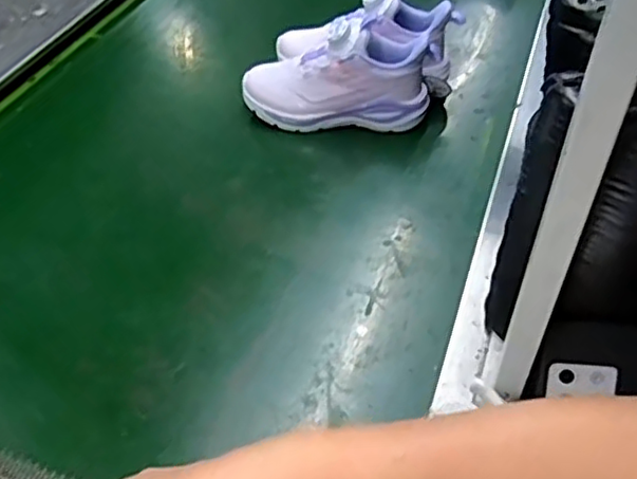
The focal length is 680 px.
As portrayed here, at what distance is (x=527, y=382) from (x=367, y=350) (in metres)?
0.135

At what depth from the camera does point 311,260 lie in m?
0.625

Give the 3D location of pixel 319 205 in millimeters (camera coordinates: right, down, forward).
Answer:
(1, -34, 690)

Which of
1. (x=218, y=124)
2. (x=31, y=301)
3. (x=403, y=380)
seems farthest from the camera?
(x=218, y=124)

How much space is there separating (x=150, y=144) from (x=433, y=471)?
542 mm

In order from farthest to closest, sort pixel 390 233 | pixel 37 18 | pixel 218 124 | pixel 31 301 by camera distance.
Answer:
pixel 37 18 > pixel 218 124 > pixel 390 233 > pixel 31 301

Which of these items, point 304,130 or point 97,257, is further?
point 304,130

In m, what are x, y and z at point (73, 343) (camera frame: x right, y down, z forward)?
(-0.200, 0.085, 0.559)

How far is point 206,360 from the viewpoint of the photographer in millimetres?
545

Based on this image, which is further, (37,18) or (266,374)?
(37,18)

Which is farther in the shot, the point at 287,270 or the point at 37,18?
the point at 37,18

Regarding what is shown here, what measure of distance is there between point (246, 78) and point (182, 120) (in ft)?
0.281

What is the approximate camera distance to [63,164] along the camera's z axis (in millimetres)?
716

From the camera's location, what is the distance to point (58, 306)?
23.09 inches

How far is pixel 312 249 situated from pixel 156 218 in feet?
0.510

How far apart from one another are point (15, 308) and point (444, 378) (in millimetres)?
364

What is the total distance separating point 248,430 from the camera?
498mm

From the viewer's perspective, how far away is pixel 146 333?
567 mm

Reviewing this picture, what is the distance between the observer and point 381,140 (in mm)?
775

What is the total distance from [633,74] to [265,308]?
1.203 feet

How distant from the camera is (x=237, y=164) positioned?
0.716 metres

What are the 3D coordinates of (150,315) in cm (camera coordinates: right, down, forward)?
(-14.3, 6.5, 58.0)

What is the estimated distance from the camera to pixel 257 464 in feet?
0.956
